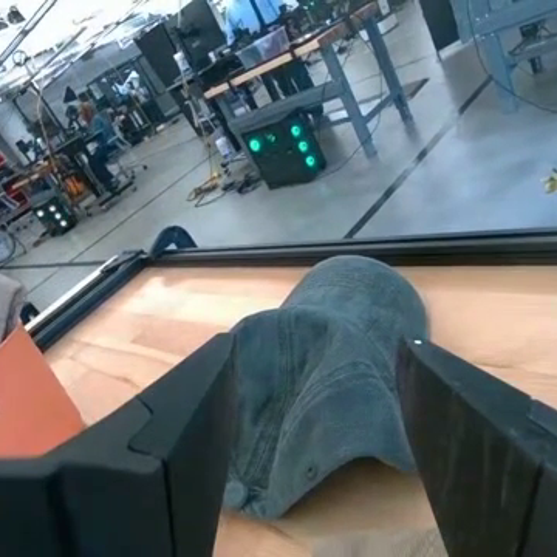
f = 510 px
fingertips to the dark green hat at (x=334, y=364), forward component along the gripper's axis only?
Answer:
15.1 centimeters along the approach axis.
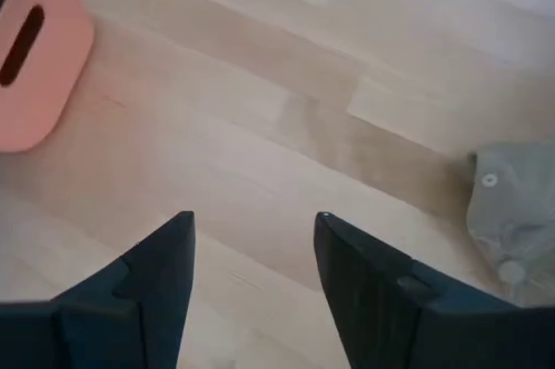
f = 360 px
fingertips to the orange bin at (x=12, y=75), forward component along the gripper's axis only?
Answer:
16.2 centimeters along the approach axis.
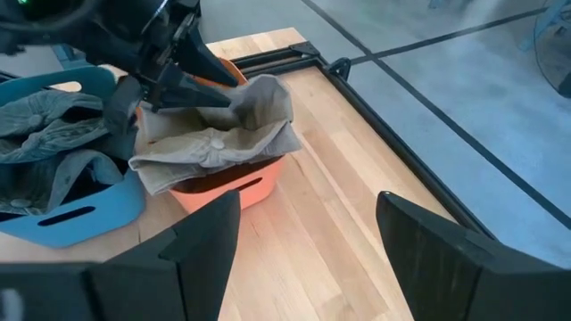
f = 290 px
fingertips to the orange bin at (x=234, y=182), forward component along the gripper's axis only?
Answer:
25.1 centimeters along the approach axis.
